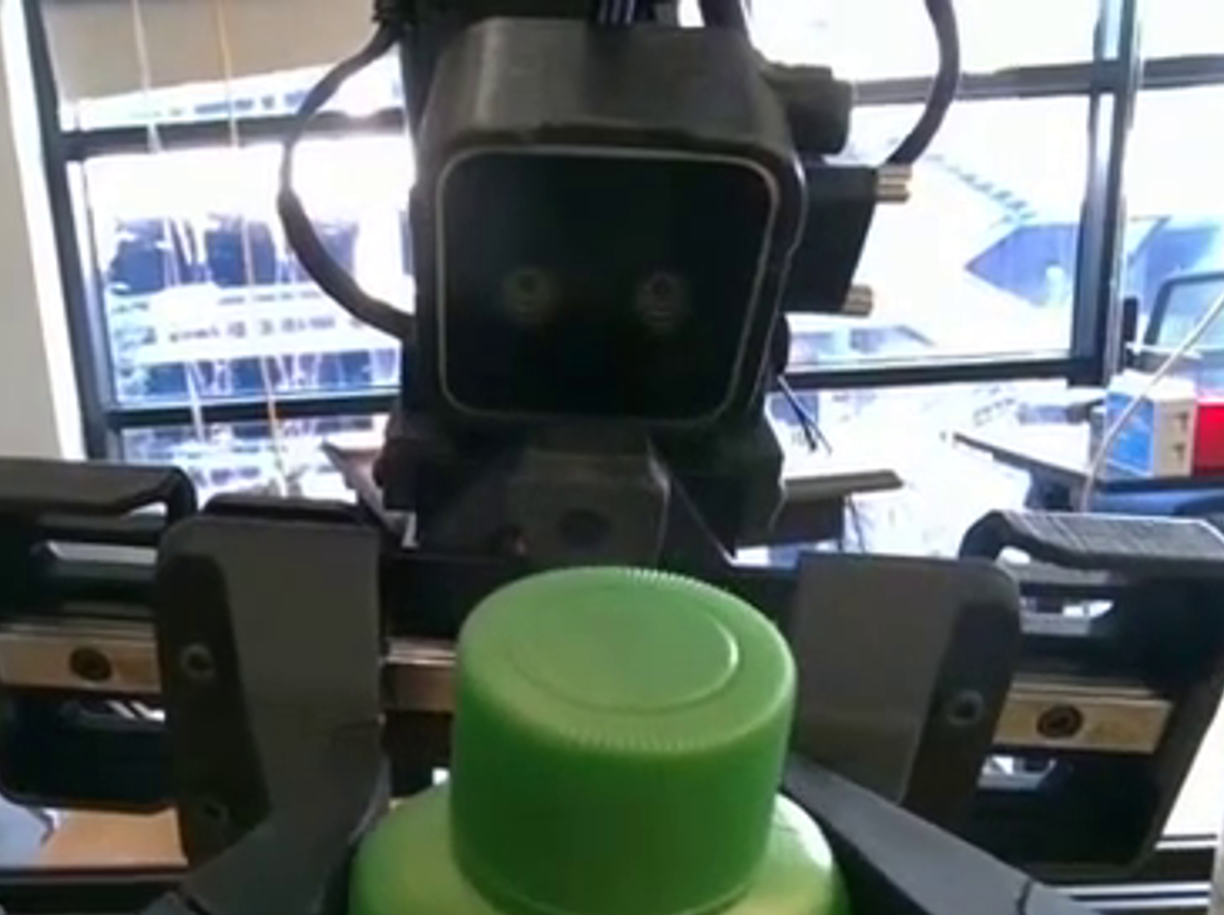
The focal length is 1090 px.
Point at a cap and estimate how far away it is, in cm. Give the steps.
Location: (625, 672)
Opposite edges: (455, 740), (783, 760)
Apparent span = √((783 - 455)² + (760 - 740)²) = 329 px
True span ≈ 2.0 cm
Depth = focal length × true span / apparent span = 1090 × 2.0 / 329 = 6.6 cm
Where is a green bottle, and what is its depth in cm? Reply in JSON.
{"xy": [601, 889], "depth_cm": 6.6}
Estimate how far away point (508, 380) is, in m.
0.158
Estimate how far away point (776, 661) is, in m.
0.068
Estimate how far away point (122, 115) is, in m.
3.034
